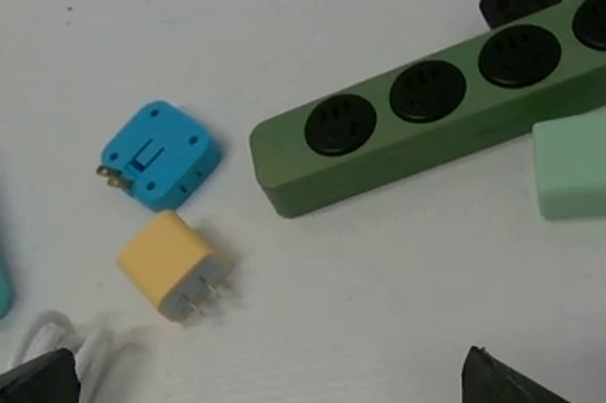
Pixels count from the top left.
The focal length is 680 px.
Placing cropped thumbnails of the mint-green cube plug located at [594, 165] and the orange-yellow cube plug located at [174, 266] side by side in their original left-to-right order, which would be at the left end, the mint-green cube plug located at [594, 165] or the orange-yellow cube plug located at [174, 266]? the orange-yellow cube plug
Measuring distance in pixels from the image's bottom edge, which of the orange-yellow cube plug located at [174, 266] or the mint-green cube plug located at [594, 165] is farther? the mint-green cube plug
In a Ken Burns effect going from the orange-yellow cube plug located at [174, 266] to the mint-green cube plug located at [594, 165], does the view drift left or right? right
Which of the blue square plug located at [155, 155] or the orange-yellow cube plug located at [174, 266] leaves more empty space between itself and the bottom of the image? the blue square plug
